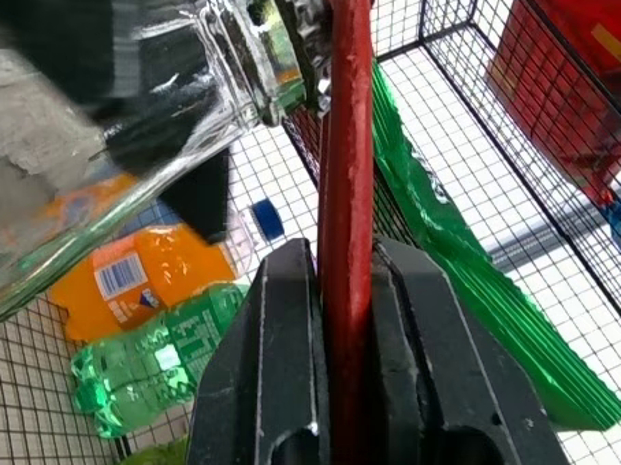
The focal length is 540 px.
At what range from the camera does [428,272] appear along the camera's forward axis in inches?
3.04

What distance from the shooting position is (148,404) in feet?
1.144

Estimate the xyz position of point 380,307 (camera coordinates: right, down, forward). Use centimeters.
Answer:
(0.9, 1.0, 7.2)

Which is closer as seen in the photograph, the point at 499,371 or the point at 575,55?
the point at 499,371

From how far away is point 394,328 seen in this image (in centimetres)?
6.9

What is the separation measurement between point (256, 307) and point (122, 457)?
35.9 centimetres

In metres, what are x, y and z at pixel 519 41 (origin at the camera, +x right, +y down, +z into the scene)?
(0.158, -0.145, 0.410)

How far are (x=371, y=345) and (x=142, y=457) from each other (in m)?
0.337

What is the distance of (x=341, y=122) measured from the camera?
75mm

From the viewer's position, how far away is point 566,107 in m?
0.396

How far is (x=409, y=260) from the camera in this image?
8.0 cm

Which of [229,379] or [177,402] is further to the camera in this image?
[177,402]

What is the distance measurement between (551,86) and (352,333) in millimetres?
388

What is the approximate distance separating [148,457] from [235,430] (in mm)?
337

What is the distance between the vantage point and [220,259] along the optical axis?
41.1 centimetres

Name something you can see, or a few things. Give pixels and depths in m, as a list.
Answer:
- red bottle opener (345, 125): 0.075 m

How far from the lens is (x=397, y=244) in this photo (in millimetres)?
85
